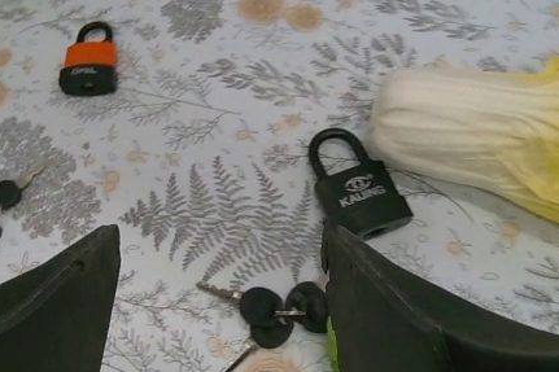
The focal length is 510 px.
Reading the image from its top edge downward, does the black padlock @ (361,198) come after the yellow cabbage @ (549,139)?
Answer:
yes
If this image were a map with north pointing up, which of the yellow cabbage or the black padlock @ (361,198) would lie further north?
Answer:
the yellow cabbage
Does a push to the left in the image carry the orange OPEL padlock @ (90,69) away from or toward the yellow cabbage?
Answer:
away from
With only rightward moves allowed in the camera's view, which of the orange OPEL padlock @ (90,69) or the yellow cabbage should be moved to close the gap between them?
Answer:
the orange OPEL padlock
